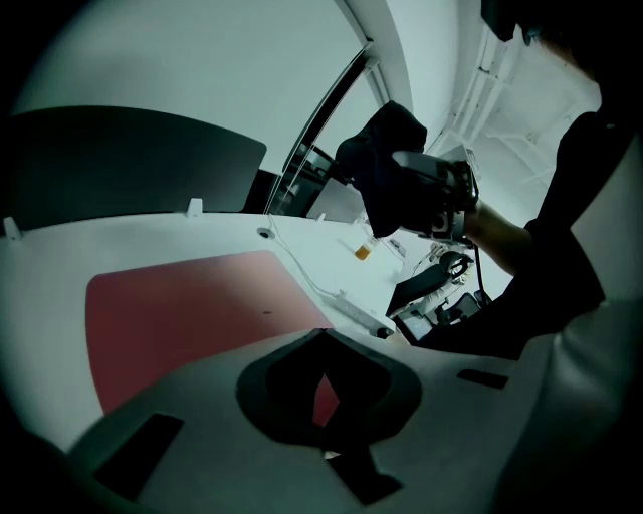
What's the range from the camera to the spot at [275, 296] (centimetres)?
32.6 centimetres
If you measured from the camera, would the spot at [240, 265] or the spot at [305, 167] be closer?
The spot at [240, 265]
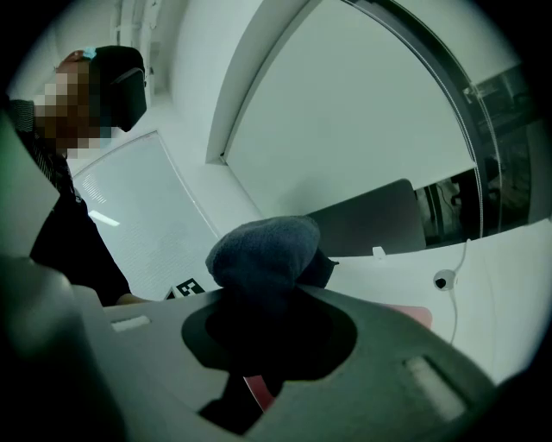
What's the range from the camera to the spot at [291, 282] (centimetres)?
8.4 centimetres
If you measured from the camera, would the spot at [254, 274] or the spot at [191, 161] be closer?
The spot at [254, 274]
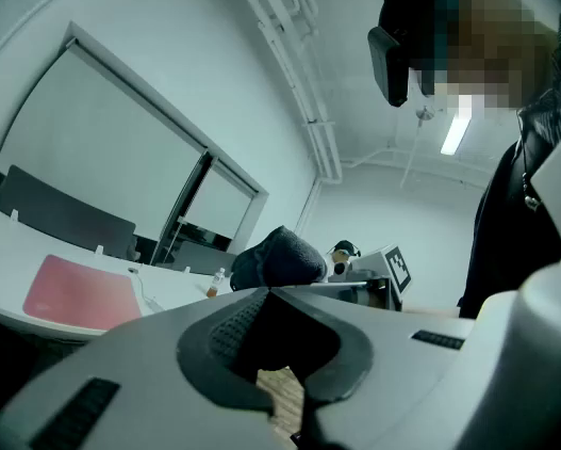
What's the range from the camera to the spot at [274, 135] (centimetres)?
136.2 centimetres
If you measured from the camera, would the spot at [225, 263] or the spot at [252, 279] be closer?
The spot at [252, 279]
